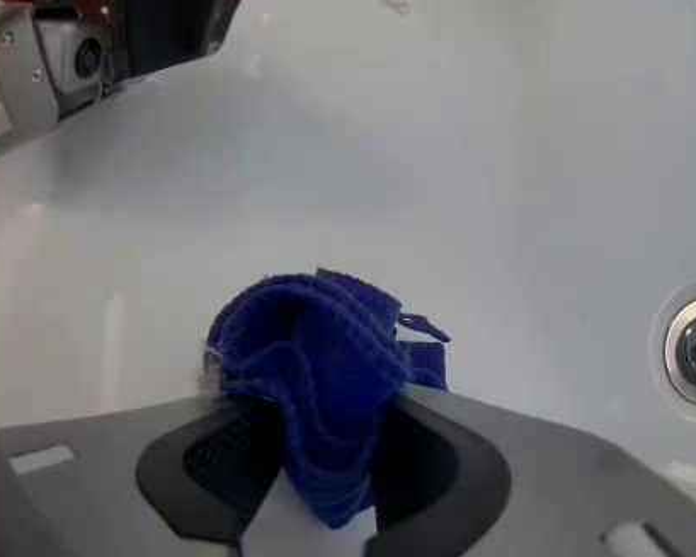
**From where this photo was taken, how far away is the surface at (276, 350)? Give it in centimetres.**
Roughly 9 centimeters.

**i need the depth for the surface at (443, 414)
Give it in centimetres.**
Roughly 7 centimeters.

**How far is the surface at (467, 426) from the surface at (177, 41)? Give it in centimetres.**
Roughly 19 centimeters.

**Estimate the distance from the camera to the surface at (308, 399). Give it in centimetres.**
Roughly 9 centimeters.

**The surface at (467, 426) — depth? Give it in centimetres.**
Roughly 7 centimeters.

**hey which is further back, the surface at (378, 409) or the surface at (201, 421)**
The surface at (378, 409).

